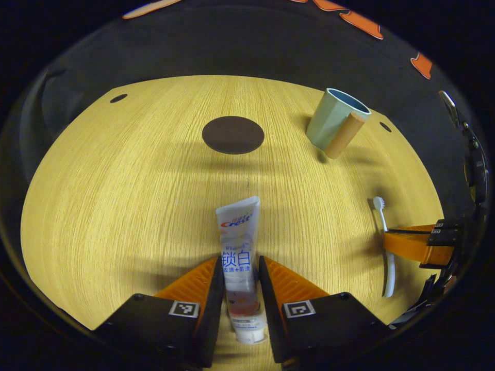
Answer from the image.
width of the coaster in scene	91 mm.
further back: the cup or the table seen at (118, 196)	The cup.
